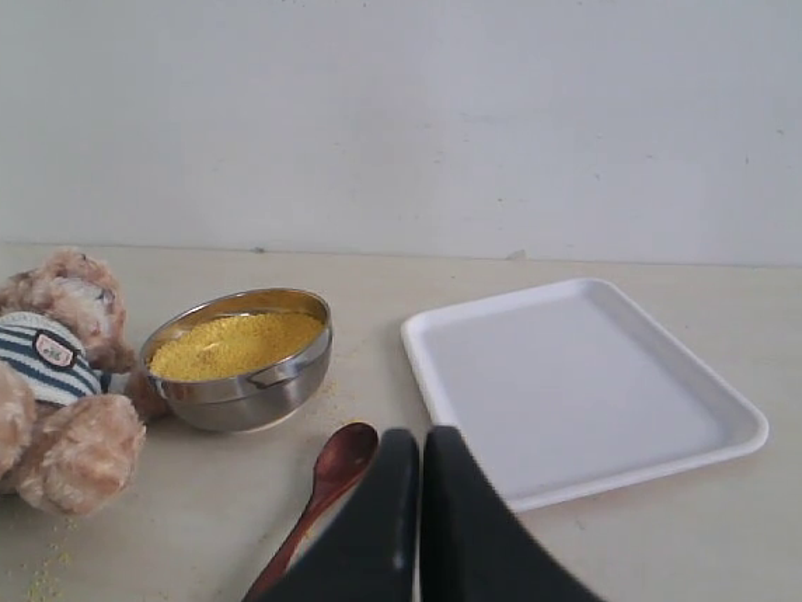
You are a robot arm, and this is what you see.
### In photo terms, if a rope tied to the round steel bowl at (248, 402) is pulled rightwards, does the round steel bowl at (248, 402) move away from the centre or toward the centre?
toward the centre

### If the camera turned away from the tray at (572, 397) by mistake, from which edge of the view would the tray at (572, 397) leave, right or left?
right

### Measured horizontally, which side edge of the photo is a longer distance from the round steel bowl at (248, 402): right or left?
right

